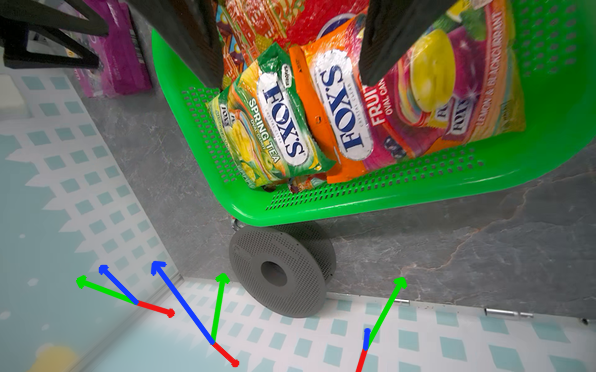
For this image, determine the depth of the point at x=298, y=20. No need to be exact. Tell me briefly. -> 21 cm, roughly.
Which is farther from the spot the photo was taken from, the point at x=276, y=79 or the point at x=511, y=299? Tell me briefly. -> The point at x=511, y=299 is the more distant one.
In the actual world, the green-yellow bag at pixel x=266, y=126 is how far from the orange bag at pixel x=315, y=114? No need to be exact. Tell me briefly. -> Best guess: 6 cm.
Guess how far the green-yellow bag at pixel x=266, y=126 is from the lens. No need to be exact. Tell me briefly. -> Depth: 24 cm.
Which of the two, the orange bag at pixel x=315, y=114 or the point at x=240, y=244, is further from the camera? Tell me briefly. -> Probably the point at x=240, y=244.
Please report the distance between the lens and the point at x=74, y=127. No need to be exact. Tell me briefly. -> It's about 55 cm away.
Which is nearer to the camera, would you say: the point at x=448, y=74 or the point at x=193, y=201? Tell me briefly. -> The point at x=448, y=74.
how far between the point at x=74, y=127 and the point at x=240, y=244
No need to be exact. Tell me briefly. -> Somewhere around 57 cm.
